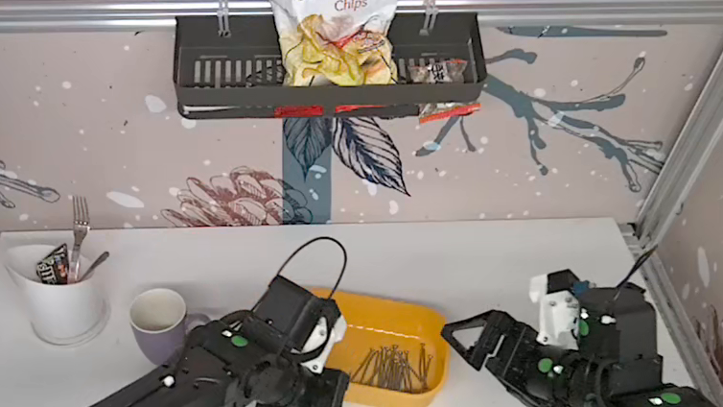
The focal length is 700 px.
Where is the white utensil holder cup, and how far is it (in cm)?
(61, 310), 101.9 cm
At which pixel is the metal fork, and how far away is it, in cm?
(78, 206), 107.3 cm
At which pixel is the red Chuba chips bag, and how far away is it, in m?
(338, 27), 0.869 m
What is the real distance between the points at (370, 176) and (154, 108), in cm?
38.6
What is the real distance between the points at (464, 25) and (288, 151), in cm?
35.4
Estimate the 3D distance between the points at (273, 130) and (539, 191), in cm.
49.3
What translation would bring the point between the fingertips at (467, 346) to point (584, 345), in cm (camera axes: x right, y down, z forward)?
6.6, -1.5, -17.1
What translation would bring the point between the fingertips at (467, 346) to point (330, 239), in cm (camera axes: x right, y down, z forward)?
-17.1, -12.1, -9.4
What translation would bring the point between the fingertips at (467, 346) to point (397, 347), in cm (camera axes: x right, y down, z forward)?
-4.4, 2.2, 23.7
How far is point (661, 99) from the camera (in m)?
1.11
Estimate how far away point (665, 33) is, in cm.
102.0
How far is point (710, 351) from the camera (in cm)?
111.6
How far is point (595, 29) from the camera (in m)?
1.02
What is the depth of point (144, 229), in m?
1.27
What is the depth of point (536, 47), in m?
1.05
